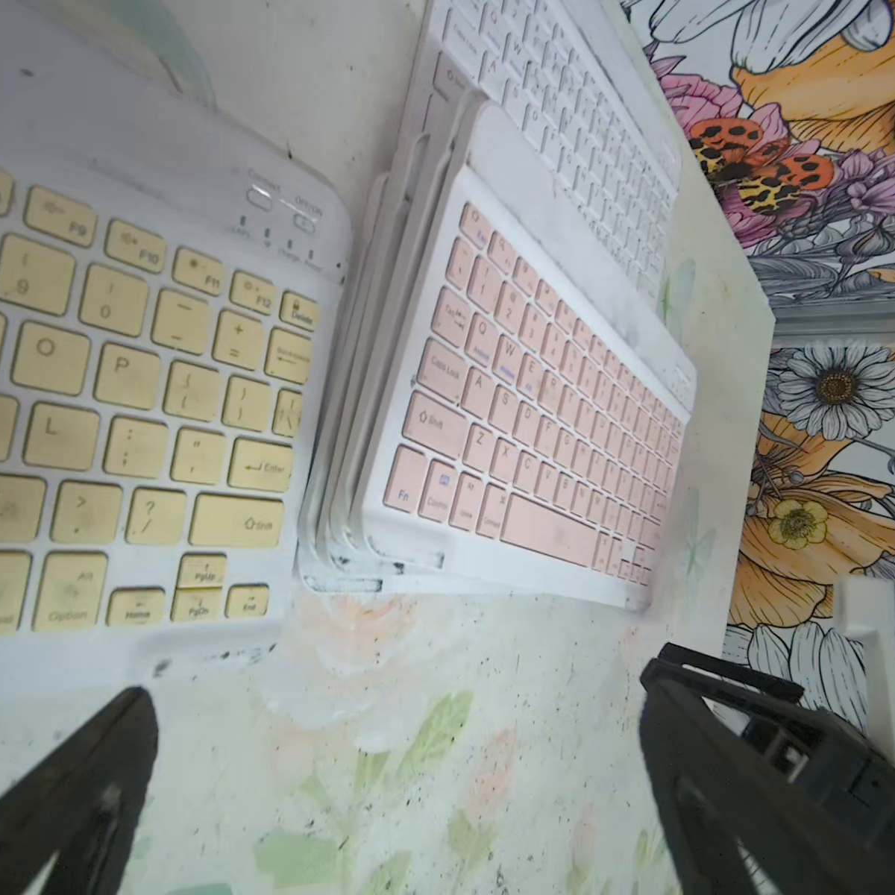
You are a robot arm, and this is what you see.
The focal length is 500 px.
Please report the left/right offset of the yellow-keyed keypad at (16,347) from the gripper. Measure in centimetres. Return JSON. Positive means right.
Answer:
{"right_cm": -9}
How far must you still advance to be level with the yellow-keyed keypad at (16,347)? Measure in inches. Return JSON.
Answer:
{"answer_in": 2}
